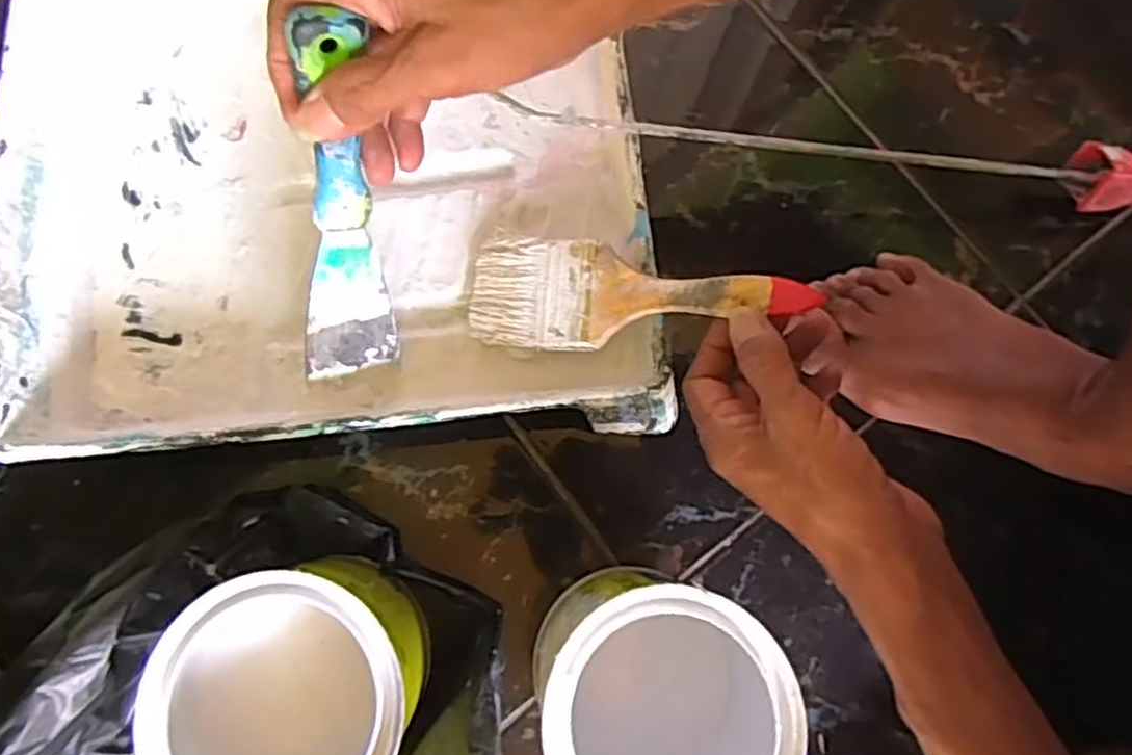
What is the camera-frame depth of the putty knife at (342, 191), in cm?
35.9
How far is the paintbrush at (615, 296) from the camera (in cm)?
41.1
